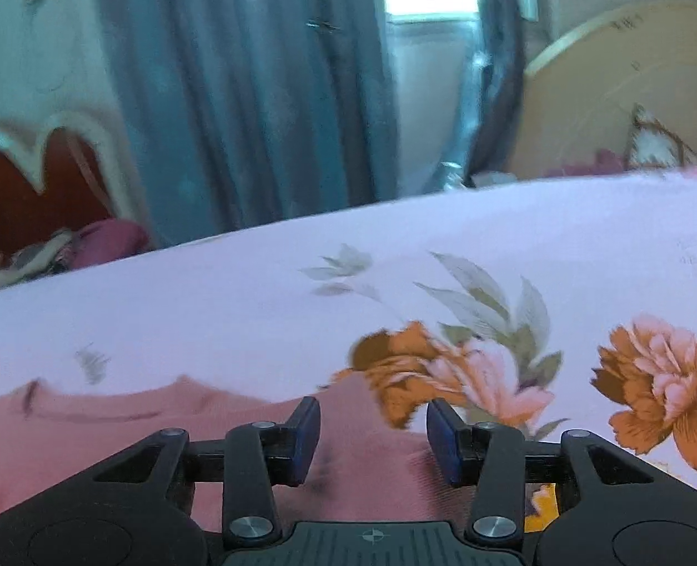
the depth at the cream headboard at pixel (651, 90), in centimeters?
Roughly 94.2 cm.

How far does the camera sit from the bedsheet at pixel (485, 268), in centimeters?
Roughly 29.8 cm.

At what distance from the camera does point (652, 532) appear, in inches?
Roughly 1.7 in.

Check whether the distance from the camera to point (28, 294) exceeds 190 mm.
Yes.

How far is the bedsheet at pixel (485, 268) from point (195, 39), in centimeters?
Roughly 109.8 cm.

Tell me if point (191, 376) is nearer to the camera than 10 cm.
No.

